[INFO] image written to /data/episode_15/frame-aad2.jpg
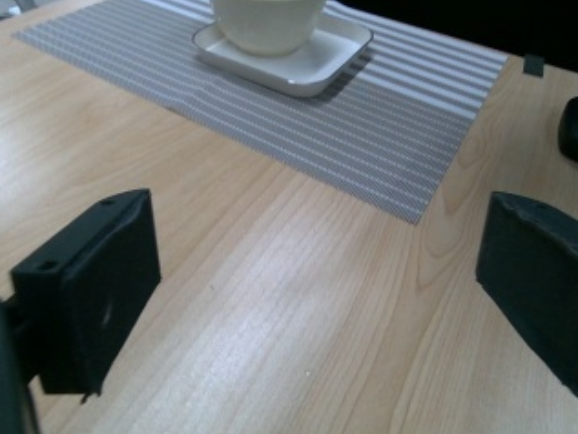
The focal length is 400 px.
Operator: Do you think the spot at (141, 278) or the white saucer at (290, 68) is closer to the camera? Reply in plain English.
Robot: The closer one is the spot at (141, 278).
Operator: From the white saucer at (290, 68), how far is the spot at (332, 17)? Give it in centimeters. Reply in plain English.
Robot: 10.5 cm or so.
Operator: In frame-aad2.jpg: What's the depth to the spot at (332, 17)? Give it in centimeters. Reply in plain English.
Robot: Roughly 44.1 cm from the viewpoint.
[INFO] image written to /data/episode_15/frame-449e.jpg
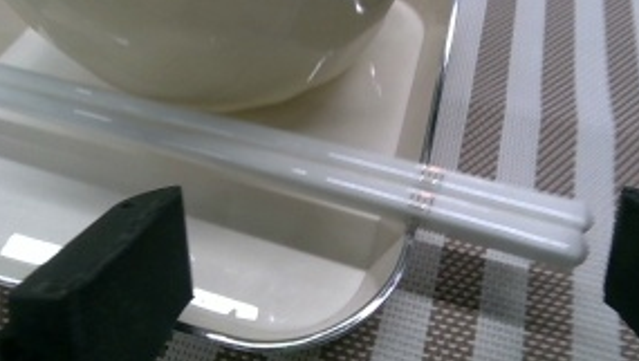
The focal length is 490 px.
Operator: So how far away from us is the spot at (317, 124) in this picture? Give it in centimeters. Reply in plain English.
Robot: The spot at (317, 124) sits about 14.9 cm away.
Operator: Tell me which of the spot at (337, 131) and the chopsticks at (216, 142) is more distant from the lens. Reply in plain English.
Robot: The spot at (337, 131) lies farther out.
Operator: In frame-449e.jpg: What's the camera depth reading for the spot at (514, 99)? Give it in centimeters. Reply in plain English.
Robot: 15.6 cm from the camera.
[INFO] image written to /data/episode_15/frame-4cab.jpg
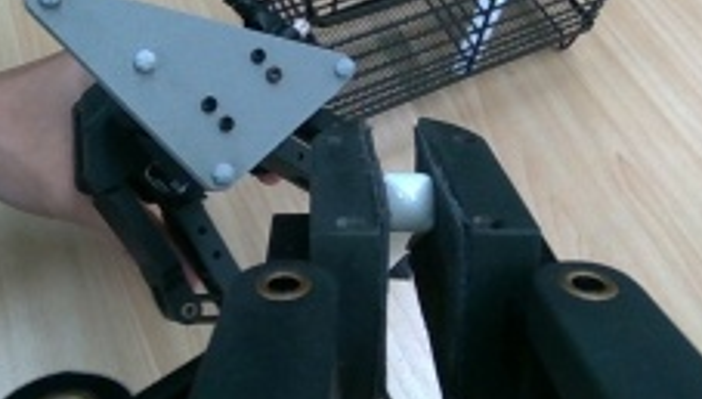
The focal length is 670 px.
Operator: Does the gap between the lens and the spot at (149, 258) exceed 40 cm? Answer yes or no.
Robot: no
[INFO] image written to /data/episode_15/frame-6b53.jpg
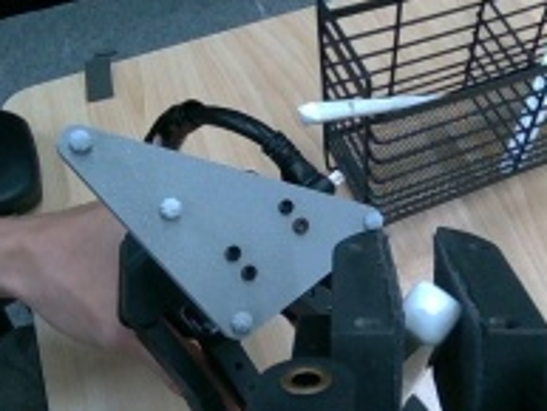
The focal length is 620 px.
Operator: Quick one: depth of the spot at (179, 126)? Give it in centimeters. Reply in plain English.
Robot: Roughly 23.9 cm.
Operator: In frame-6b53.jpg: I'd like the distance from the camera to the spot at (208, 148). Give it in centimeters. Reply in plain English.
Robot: 46.8 cm.
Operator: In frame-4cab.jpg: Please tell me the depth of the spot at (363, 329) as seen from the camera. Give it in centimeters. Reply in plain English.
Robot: 8.1 cm.
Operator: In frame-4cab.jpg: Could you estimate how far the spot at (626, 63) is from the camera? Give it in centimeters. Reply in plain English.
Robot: The depth is 45.6 cm.
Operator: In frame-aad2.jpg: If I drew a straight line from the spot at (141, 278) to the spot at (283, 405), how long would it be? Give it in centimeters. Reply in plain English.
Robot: Best guess: 12.7 cm.
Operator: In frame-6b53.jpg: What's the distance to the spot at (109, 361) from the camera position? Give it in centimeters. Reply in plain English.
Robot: It's 38.2 cm away.
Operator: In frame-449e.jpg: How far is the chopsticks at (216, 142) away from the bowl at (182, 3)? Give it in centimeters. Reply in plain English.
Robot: 3.8 cm or so.
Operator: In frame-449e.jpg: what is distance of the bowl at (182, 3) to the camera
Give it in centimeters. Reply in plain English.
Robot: 9.2 cm from the camera.
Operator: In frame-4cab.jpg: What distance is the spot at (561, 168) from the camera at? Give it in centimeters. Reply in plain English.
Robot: Approximately 41.7 cm.
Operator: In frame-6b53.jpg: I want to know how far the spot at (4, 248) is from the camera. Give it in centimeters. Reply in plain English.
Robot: Its depth is about 29.7 cm.
